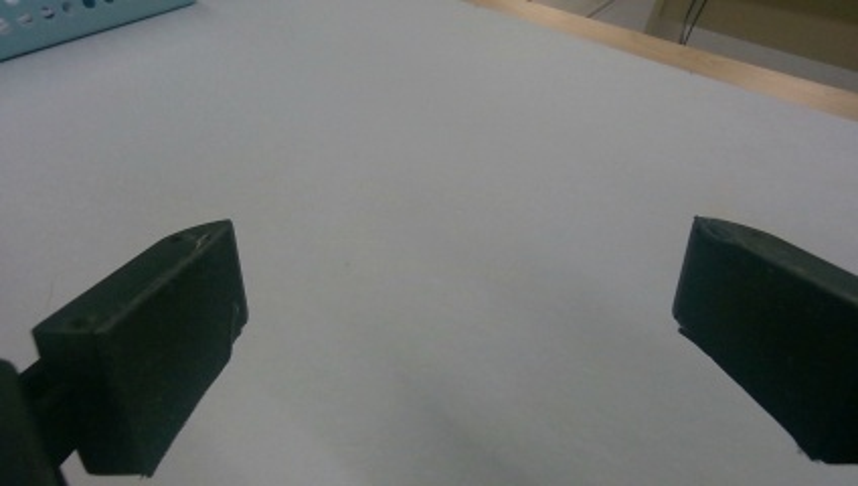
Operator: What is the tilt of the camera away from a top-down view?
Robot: Roughly 42°.
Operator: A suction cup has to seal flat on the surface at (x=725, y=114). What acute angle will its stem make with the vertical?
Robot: Roughly 0°.
